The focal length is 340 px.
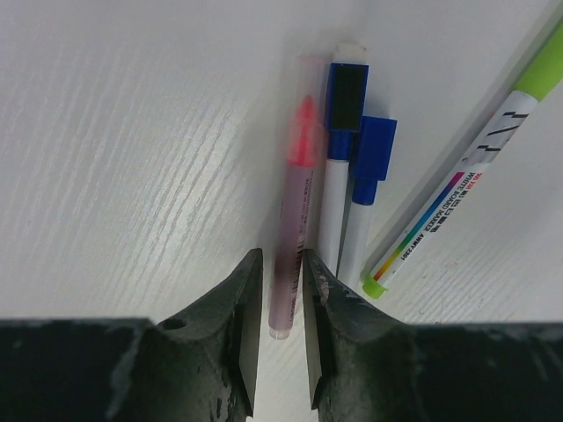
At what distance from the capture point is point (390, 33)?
12.4 cm

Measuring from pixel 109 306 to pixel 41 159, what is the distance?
7.0cm

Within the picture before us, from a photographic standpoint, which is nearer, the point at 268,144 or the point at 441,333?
the point at 441,333

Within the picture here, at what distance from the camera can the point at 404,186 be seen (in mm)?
142

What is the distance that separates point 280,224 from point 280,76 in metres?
0.057

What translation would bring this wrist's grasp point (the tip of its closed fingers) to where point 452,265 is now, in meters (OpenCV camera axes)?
(0.077, 0.006, 0.005)

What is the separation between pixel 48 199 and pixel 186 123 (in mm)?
68

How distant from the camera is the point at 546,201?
5.71 inches

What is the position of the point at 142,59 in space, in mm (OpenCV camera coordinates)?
(-53, -56, 126)

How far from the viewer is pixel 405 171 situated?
14.0 cm

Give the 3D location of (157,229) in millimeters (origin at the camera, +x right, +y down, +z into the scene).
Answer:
(-55, 8, 147)

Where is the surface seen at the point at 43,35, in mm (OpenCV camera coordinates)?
(-88, -63, 123)

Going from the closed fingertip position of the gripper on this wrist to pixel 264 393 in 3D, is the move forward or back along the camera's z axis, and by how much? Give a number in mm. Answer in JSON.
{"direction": "forward", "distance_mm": 26}

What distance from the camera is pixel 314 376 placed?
3.62 inches

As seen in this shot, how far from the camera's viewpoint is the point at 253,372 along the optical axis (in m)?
0.107

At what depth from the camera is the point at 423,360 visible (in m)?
0.032

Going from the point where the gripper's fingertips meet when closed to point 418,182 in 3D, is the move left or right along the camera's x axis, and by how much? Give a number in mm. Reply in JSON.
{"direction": "right", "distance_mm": 57}

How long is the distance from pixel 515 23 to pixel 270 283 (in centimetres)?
14.0

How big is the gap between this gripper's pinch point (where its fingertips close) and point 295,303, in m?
0.026

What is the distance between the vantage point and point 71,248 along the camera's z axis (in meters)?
0.149

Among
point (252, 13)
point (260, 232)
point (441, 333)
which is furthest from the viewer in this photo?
point (260, 232)

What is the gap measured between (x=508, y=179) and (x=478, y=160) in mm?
22

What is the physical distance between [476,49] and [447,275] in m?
0.094

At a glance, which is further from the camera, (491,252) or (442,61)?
(491,252)

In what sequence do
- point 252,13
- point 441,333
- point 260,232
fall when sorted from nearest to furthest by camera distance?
point 441,333
point 252,13
point 260,232

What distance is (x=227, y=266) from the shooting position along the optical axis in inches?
6.00
